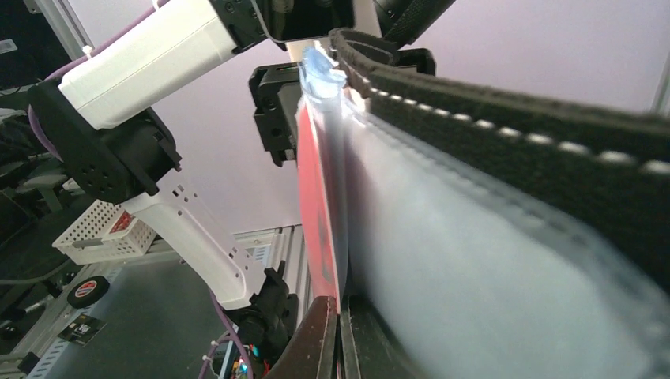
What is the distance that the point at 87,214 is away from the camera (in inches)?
36.06

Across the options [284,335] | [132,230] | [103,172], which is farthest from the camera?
[132,230]

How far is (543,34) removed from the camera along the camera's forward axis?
22.53 inches

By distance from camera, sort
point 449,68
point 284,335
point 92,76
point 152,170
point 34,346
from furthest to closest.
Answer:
point 34,346, point 449,68, point 284,335, point 152,170, point 92,76

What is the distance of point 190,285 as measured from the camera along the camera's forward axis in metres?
0.714

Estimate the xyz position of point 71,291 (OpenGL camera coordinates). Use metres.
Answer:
(-0.593, -0.222, -0.751)

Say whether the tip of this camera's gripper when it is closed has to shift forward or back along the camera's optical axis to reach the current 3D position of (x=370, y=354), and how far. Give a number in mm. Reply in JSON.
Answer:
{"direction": "back", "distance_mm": 35}

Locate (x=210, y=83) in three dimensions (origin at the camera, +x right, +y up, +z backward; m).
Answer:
(-0.234, 0.203, -0.629)

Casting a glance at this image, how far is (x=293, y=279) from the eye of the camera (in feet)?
2.205

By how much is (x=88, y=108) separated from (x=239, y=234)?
0.554 metres

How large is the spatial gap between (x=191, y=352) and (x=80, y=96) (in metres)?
0.454

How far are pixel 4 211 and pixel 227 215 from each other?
1.884 meters

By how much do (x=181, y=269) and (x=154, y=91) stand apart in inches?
22.59

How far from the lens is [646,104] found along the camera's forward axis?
25.26 inches

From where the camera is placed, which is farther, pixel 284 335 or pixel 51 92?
pixel 284 335

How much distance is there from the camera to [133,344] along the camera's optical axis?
0.616 m

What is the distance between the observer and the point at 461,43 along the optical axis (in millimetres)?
581

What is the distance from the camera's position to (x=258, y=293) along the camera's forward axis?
0.455m

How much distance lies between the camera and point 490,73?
611mm

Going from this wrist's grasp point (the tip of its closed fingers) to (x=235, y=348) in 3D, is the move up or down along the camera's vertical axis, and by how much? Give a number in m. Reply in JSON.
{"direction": "down", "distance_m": 0.230}

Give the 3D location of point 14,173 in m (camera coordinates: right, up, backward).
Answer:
(-2.464, 0.147, -2.572)

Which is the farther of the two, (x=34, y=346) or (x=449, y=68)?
(x=34, y=346)

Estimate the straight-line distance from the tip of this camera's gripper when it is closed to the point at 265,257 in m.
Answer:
0.676

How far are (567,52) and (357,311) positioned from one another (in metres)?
0.705

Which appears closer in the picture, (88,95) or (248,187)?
(88,95)

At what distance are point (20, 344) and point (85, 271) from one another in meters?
0.194

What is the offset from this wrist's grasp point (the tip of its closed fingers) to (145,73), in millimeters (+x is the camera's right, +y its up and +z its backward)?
(-162, 133, -187)
